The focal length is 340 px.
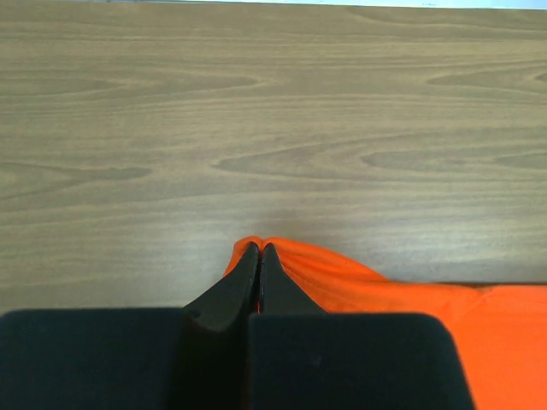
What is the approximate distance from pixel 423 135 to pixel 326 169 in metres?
0.088

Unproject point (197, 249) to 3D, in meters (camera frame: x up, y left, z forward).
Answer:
(-0.032, 0.061, 0.264)

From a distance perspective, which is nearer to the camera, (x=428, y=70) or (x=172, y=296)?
(x=172, y=296)

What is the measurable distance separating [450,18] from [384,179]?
162mm

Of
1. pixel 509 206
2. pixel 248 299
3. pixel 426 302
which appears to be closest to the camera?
pixel 248 299

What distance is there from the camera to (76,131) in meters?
0.272

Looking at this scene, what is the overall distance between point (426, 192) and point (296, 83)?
143mm

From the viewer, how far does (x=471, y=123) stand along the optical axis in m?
0.284

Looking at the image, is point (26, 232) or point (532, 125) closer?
point (26, 232)

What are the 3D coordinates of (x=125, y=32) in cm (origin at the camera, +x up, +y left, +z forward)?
(15.1, 12.9, 28.4)

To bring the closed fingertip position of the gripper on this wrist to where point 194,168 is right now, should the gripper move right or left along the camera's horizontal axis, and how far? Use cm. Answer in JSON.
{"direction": "left", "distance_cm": 6.0}

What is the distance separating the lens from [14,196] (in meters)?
0.264

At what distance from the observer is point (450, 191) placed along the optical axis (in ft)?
0.906

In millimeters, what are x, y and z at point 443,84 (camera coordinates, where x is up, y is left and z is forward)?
(108, -145, 287)

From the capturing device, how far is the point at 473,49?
0.292 meters

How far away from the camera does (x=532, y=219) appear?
276mm

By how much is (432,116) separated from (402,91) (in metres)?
0.033

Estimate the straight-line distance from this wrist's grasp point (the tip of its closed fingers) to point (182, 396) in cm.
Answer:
11.3

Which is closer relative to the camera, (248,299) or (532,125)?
(248,299)

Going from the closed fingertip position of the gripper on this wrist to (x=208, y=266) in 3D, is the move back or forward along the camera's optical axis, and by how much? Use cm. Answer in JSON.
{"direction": "forward", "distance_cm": 11.3}

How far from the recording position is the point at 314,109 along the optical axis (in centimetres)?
28.1

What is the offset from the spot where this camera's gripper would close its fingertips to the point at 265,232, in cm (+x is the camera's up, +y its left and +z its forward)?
(0.0, 0.2, 11.8)

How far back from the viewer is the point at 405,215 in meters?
0.273

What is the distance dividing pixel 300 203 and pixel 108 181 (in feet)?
0.509

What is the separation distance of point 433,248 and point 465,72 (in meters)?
0.157

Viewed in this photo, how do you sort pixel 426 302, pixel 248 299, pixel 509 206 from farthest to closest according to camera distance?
pixel 509 206 → pixel 426 302 → pixel 248 299

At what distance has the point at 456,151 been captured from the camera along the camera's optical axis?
281mm
